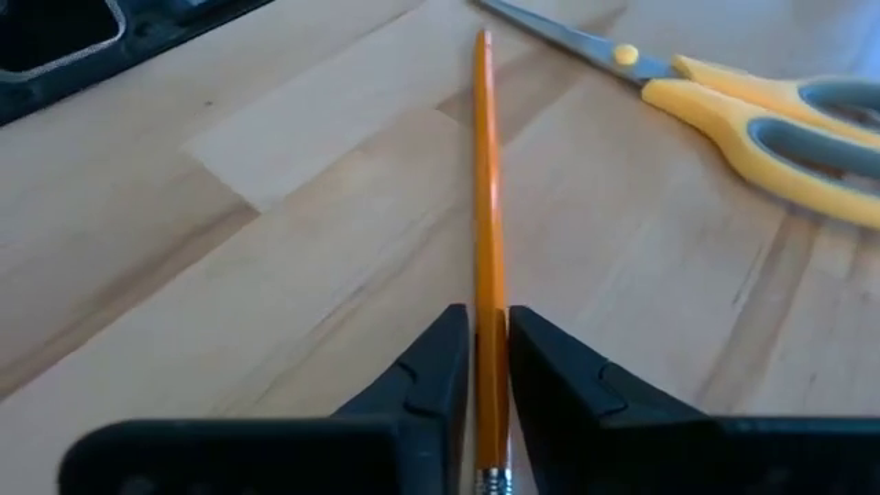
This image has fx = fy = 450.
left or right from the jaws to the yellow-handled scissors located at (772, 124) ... right
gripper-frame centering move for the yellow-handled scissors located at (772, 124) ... 0.09 m right; 0.04 m up
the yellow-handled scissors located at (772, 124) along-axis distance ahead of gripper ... 0.04 m
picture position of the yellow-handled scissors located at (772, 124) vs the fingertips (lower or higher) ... higher
